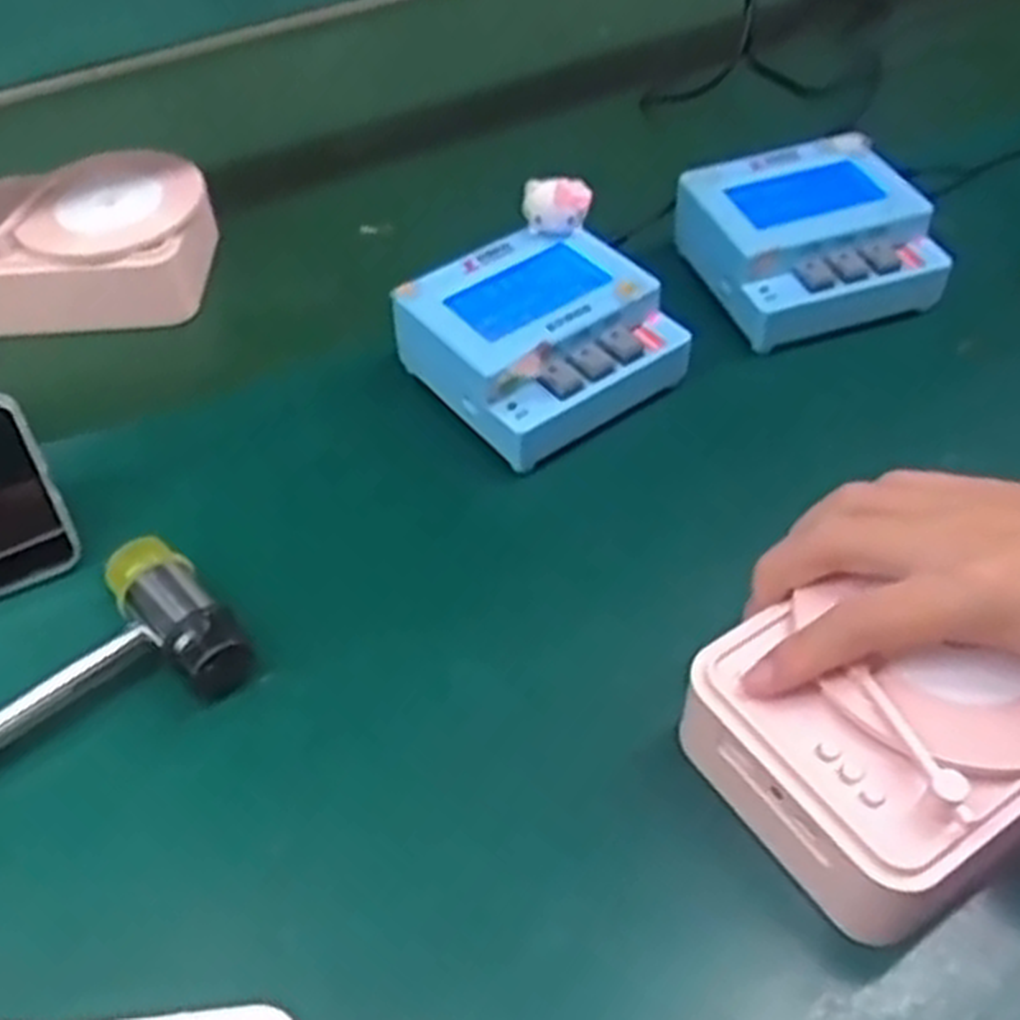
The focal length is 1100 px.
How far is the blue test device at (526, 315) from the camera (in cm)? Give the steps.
Edge pixels: (435, 394), (646, 270)
Actual size ≈ 11.4 cm
Size in the image = √((646 − 435)² + (394 − 270)²) = 245 px
Distance from the camera = focal length × actual size / size in the image = 1100 × 11.4 / 245 = 51.2 cm
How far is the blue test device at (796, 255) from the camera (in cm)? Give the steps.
Edge pixels: (690, 266), (932, 204)
Actual size ≈ 12.6 cm
Size in the image = √((932 − 690)² + (266 − 204)²) = 250 px
Distance from the camera = focal length × actual size / size in the image = 1100 × 12.6 / 250 = 55.4 cm
